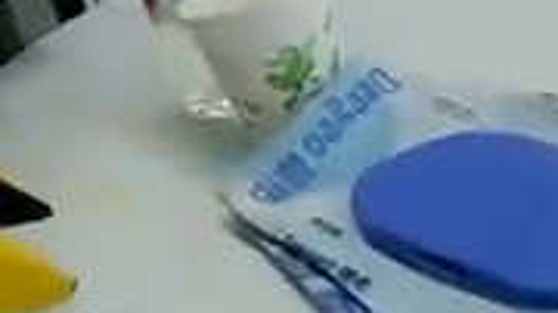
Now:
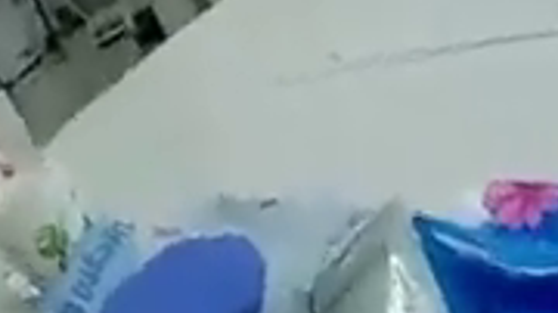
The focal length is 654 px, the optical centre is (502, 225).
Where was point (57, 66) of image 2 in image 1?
out of view
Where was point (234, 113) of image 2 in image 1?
out of view
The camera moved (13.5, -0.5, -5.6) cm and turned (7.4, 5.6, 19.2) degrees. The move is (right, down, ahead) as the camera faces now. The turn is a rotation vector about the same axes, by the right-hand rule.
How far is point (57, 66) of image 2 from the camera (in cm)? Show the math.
Same point in image 1: out of view, so can't triangulate
Estimated depth ~ 423.0 cm
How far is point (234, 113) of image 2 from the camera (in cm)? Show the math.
Same point in image 1: out of view, so can't triangulate
Estimated depth ~ 50.1 cm
